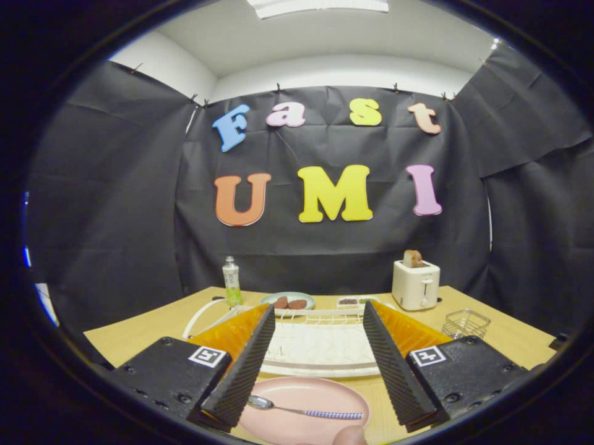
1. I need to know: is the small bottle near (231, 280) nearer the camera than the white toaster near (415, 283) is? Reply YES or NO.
NO
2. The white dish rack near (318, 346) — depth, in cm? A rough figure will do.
The camera is 37 centimeters from the white dish rack near (318, 346).
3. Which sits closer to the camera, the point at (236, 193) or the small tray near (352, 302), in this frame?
I'd say the small tray near (352, 302).
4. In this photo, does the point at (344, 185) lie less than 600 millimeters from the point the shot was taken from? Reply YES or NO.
NO
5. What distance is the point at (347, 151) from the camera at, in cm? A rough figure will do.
I'd estimate 94 centimeters.
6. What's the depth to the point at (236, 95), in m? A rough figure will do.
About 1.04 meters from the camera.
